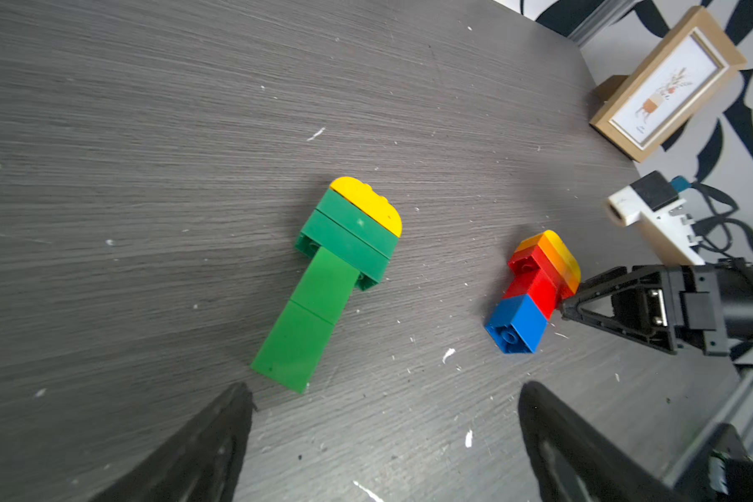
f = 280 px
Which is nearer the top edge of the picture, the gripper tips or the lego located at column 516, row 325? The lego located at column 516, row 325
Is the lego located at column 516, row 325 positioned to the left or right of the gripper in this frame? Right
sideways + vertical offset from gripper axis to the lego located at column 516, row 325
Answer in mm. Right: 119 millimetres, down: 84 millimetres
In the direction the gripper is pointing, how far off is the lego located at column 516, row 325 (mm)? 126 millimetres
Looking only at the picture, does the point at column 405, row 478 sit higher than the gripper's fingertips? No
